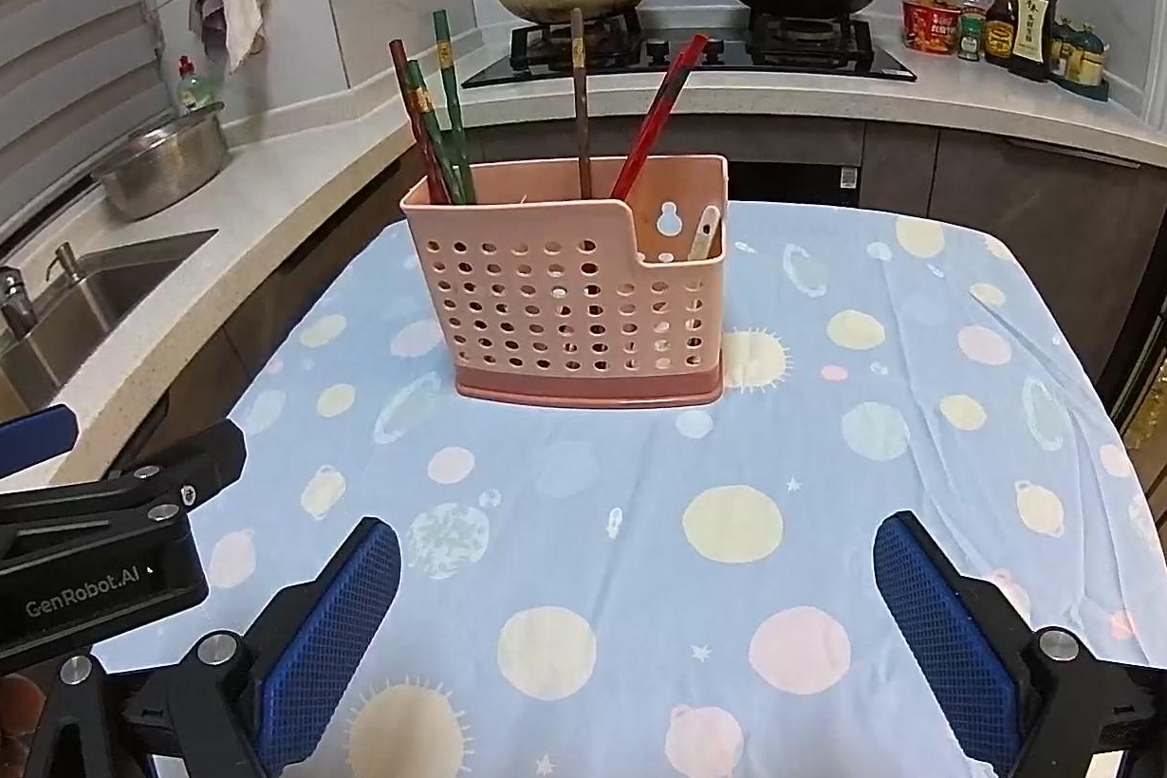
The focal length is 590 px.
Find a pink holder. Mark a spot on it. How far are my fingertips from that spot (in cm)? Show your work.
Where the fingertips would meet: at (642, 522), depth: about 12.9 cm
Pink holder: at (578, 283), depth: about 32.5 cm
Forward = object depth - fingertip depth = 32.5 - 12.9 = 19.6 cm
Right of the fingertips: about -3.4 cm
Down from the fingertips: about -7.9 cm
Straight-line distance = sqrt(forward^2 + right^2 + down^2) = sqrt(19.6^2 + (-3.4)^2 + (-7.9)^2) = 21.4 cm
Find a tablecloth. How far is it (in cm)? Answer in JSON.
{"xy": [730, 577], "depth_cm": 28.3}
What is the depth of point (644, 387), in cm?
37.5
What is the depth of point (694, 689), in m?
0.238
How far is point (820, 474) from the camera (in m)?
0.326
